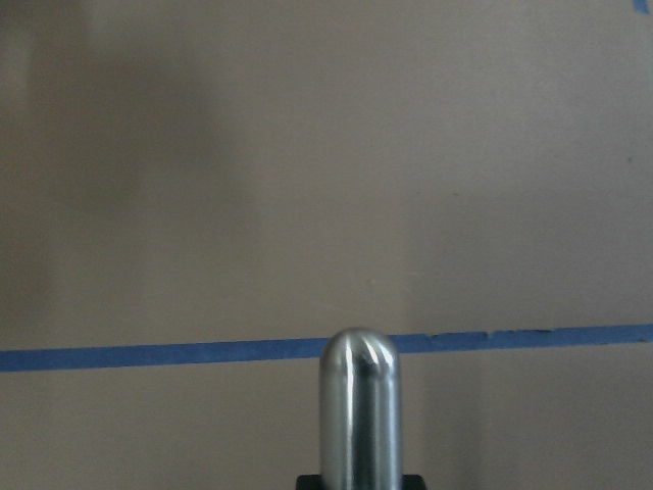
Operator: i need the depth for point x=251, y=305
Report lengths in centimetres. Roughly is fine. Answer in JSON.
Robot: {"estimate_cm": 24}
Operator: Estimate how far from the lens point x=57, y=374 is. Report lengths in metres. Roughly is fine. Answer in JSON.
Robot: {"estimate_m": 0.22}
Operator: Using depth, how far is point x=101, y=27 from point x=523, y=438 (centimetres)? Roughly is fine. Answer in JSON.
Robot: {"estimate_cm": 32}
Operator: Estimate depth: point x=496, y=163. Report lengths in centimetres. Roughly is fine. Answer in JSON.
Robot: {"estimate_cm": 27}
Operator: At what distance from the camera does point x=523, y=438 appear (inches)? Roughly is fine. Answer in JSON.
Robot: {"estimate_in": 9}
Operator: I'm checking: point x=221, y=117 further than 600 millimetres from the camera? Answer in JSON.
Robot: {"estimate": false}
